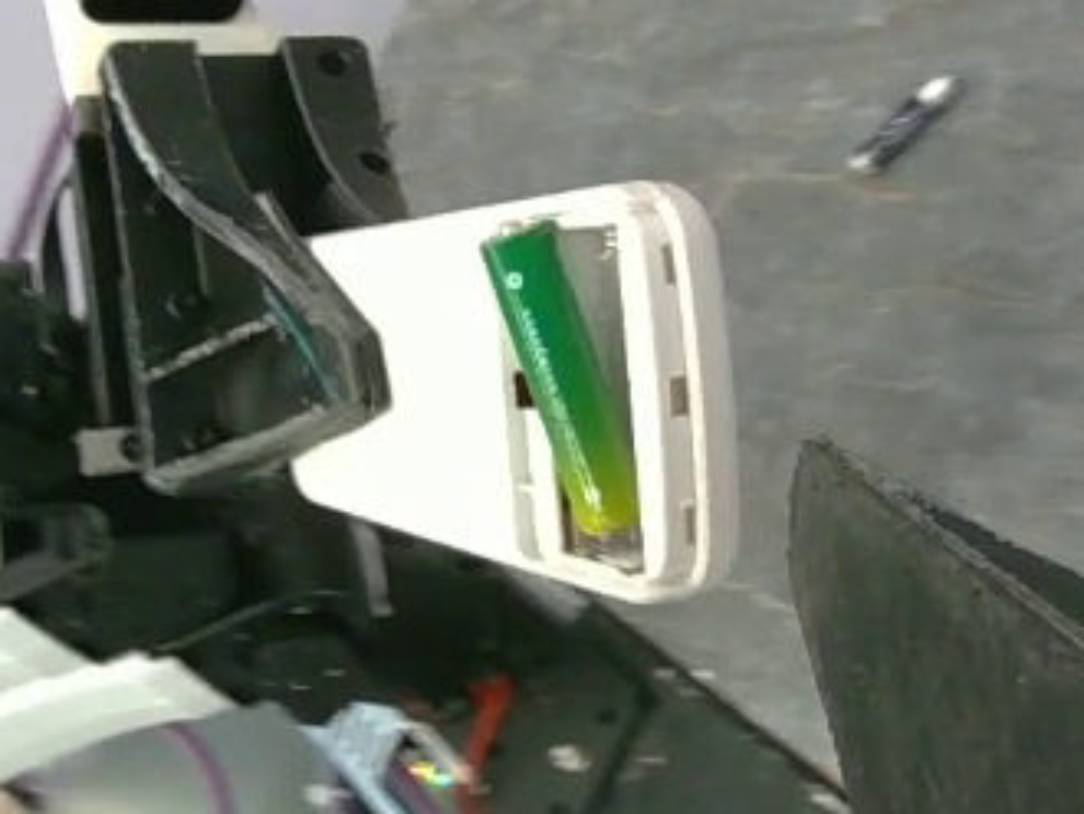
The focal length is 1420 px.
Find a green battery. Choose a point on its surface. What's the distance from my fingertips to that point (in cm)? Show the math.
Where the fingertips would meet: at (370, 483), depth ≈ 14.9 cm
Green battery: at (569, 382), depth ≈ 18.7 cm
Ahead = object depth − fingertip depth = 18.7 − 14.9 = 3.8 cm
Right of the fingertips ≈ 2.6 cm
Down from the fingertips ≈ -0.9 cm
Total distance = √(ahead² + right² + down²) = √(3.8² + 2.6² + (-0.9)²) = 4.7 cm
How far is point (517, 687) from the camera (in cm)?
55.1
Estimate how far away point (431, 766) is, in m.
0.58
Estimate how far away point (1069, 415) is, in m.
0.43
